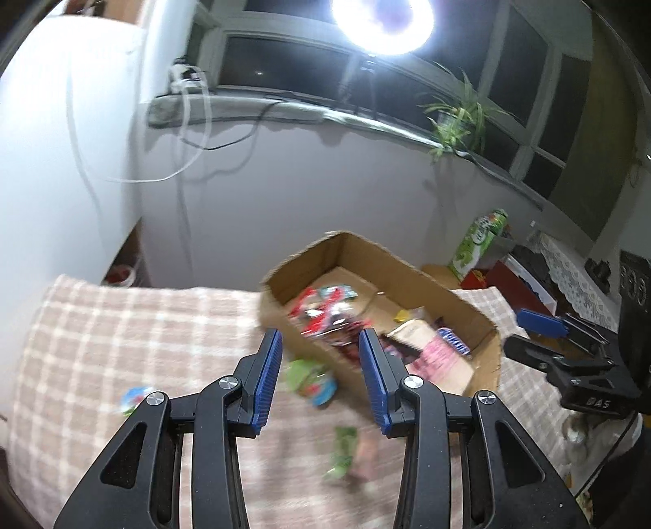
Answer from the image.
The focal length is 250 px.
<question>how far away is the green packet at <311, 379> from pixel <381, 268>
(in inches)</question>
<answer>7.2 inches</answer>
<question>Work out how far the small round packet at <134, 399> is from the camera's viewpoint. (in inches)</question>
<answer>6.3 inches</answer>
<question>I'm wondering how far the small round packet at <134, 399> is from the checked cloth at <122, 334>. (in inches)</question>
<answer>3.1 inches</answer>
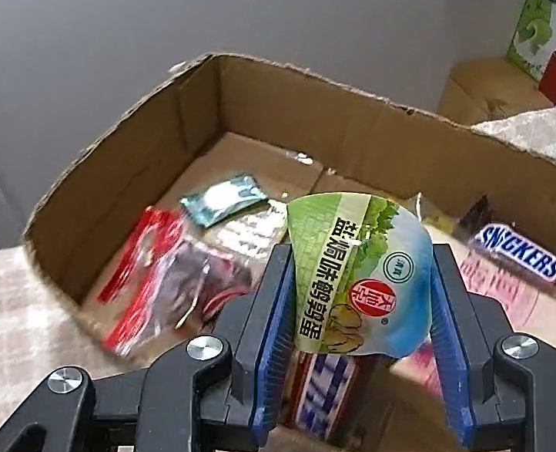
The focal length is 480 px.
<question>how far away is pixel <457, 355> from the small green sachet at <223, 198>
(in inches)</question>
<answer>7.7 inches</answer>
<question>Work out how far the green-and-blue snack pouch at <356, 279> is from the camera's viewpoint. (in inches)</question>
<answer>4.2 inches</answer>
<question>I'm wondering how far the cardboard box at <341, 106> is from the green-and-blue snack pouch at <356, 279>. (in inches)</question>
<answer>6.6 inches</answer>
